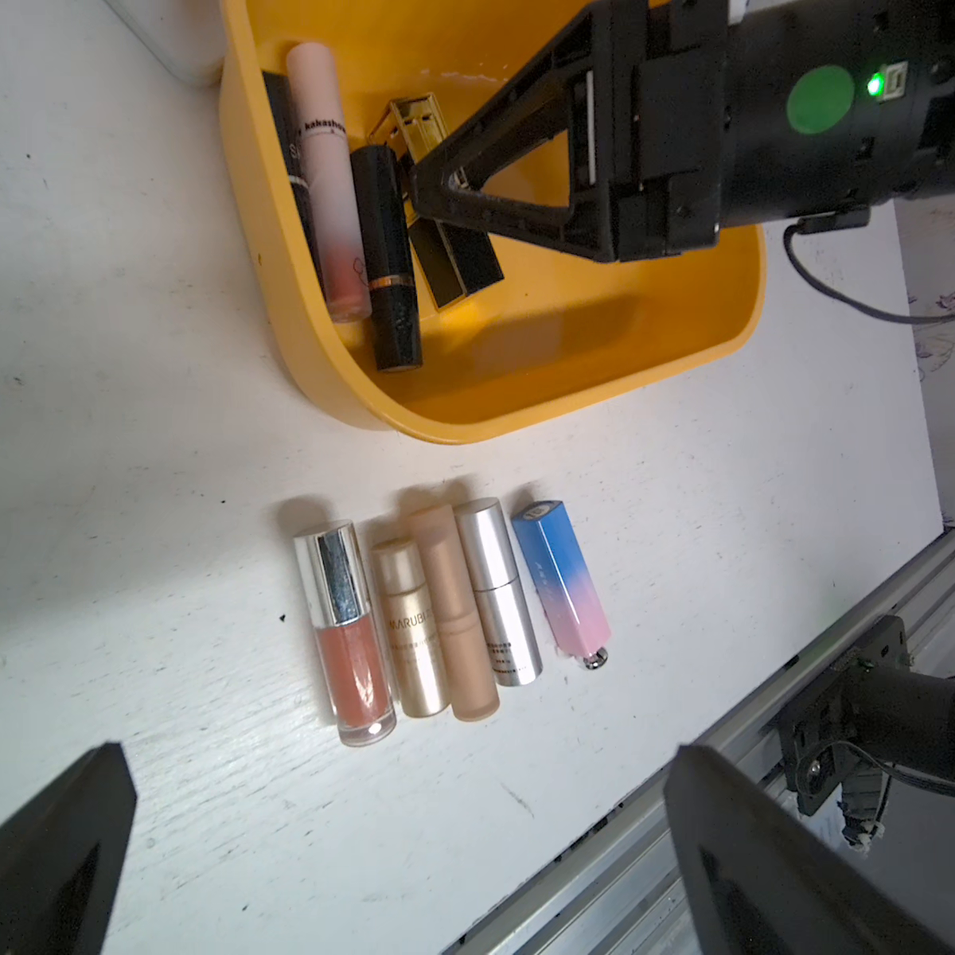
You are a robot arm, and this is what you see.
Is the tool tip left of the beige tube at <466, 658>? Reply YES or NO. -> YES
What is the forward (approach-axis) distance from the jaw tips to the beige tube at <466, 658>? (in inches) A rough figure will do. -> 4 inches
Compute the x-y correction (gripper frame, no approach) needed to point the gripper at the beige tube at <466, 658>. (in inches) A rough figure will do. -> right 1 inch; down 3 inches
